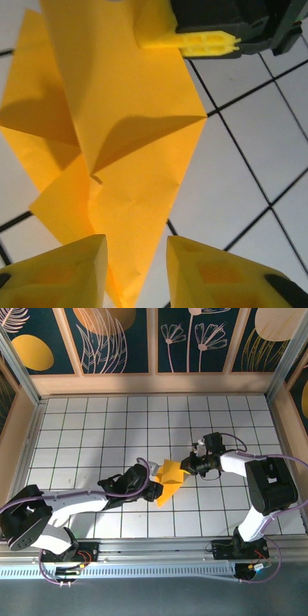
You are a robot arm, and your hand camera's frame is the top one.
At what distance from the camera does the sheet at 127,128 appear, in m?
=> 0.154 m
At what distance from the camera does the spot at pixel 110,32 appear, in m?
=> 0.149 m
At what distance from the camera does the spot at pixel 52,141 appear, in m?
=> 0.158 m
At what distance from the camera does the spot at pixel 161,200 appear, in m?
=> 0.159 m
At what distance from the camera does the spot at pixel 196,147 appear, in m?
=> 0.215 m
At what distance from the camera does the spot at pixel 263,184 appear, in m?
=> 0.243 m
